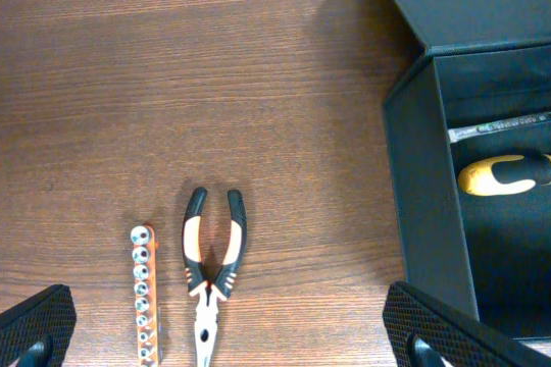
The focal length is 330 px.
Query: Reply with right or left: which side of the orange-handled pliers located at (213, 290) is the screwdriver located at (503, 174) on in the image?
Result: right
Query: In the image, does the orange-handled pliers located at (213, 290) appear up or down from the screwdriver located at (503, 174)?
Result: down
